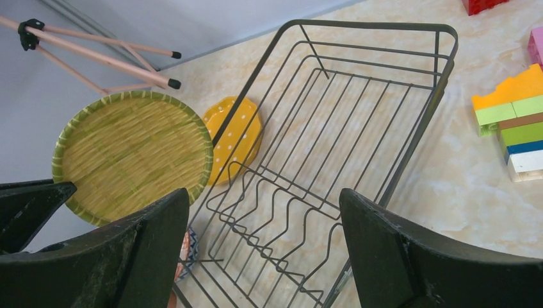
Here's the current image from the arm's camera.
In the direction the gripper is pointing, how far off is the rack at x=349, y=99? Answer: 0.274 metres.
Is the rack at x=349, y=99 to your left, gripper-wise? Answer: No.
